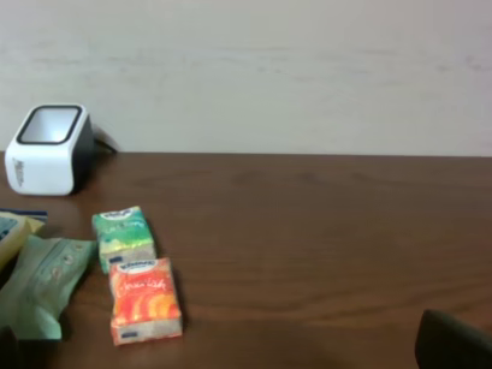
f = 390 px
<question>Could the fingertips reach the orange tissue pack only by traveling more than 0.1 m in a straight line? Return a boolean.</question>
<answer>True</answer>
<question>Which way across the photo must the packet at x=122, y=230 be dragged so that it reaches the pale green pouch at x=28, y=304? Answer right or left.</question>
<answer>Left.</answer>
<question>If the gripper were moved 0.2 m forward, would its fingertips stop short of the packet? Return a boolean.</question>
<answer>True</answer>
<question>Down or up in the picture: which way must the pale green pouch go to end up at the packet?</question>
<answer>Up.</answer>
